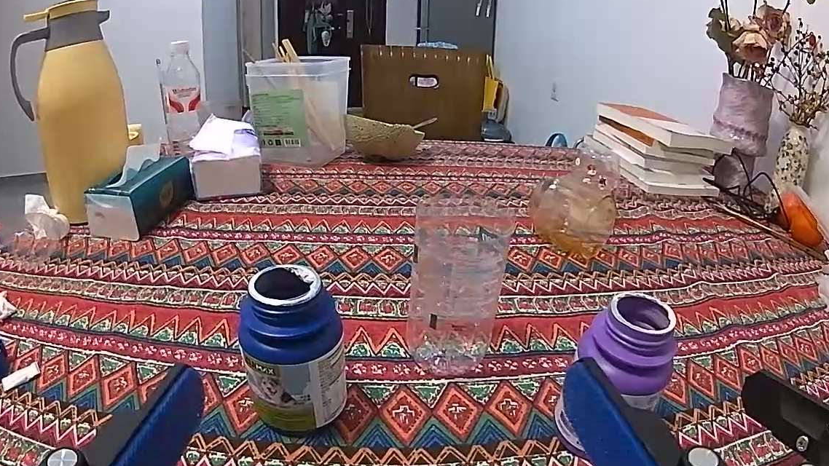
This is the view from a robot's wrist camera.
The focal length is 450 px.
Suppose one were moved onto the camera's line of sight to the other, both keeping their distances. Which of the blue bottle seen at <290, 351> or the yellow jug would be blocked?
The yellow jug
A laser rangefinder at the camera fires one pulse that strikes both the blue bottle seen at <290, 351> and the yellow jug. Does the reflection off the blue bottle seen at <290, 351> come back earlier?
Yes
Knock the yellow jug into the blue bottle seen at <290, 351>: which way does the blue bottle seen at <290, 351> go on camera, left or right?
Right
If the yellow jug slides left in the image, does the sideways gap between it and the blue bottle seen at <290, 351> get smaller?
No
